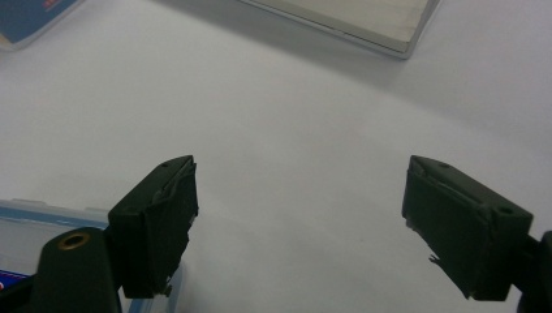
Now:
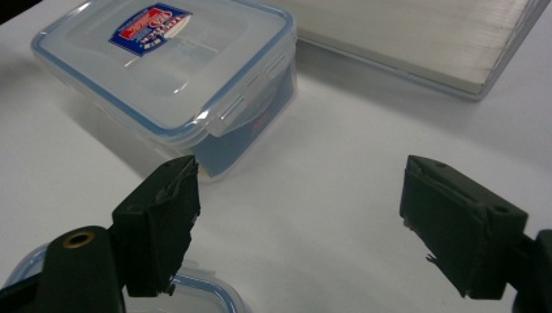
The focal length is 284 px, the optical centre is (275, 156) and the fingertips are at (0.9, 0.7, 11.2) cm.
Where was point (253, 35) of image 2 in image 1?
out of view
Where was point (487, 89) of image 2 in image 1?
[412, 47]
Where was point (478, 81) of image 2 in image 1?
[404, 39]
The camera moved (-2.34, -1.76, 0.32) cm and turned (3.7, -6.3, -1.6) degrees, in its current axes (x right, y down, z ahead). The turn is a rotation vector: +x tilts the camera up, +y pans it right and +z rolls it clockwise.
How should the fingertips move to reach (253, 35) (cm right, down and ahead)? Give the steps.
Match in image 1: out of view, so can't triangulate
Depth by eye ≈ 18.2 cm
Right of the camera = (x − centre x) × depth ÷ focal length = (253 − 275) × 18.2 ÷ 284 = -1.4 cm
Down from the camera = (y − centre y) × depth ÷ focal length = (35 − 156) × 18.2 ÷ 284 = -7.8 cm
From the fingertips = (right, down, depth) − fingertips = (-1.4, -7.8, 18.2) − (0.9, 0.7, 11.2) = (-2.3, -8.5, 7.0) cm
Is that point where the fingertips would close? no
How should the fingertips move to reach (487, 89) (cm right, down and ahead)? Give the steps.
Match in image 1: (412, 47)
Lens distortion: small
With the camera's turn undone = (412, 47) rotated by (-3.7, 6.3, 1.6) degrees = (452, 66)
Disparity in x = 452 − 487 = -35 px
Pixels from centre = 452 − 275 = 177 px
Depth = (focal length × move right − pixels from centre × move ahead) ÷ disparity = (284 × (-2.34) − 177 × 0.32) ÷ (-35) = (-664.56 − 56.64) ÷ (-35) = -721.2 ÷ (-35) = 20.6 cm
Right of the camera ≈ 15.6 cm
Down from the camera ≈ -4.9 cm
From the fingertips = (right, down, depth) − fingertips = (15.6, -4.9, 20.6) − (0.9, 0.7, 11.2) = (14.7, -5.6, 9.4) cm
Is that point where the fingertips would close? no
